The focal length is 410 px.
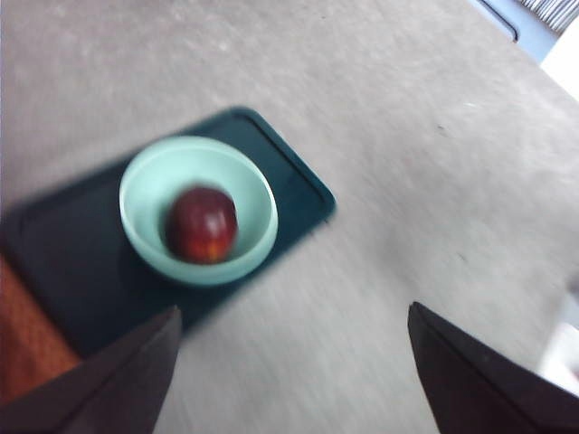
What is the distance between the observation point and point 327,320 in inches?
14.89

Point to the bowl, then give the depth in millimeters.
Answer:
(259,195), 367 millimeters

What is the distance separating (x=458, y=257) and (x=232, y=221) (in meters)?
0.277

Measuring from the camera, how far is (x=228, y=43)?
0.511 meters

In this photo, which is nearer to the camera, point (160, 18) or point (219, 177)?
point (219, 177)

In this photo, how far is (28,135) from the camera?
366 mm

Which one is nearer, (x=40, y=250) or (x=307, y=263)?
(x=40, y=250)

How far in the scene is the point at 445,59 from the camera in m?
0.666

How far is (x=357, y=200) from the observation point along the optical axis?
0.460 meters

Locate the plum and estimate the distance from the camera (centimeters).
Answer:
(201,223), 31.7 centimeters

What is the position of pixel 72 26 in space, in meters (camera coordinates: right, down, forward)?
(-0.239, -0.205, 0.441)

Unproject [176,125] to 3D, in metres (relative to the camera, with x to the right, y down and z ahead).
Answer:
(-0.123, -0.096, 0.425)

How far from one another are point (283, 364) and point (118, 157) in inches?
9.44

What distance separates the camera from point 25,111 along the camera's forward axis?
0.376 metres

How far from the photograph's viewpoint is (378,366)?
0.373 metres

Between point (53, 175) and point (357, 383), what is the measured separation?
1.045ft

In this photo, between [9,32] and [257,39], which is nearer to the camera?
[9,32]

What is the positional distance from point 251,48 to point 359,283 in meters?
0.325

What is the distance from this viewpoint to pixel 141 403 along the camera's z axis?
0.098 m
